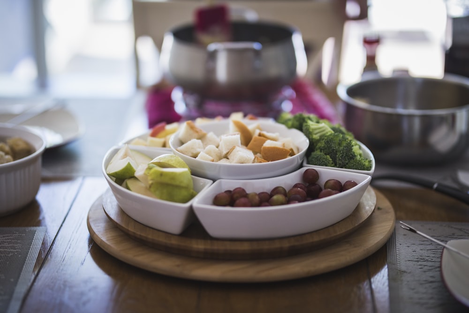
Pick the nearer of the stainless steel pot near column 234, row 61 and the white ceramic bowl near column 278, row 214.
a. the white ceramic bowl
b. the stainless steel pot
a. the white ceramic bowl
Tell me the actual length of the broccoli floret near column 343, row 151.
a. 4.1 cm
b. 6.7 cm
b. 6.7 cm
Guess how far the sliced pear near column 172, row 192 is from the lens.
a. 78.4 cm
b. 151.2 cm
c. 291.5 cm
a. 78.4 cm
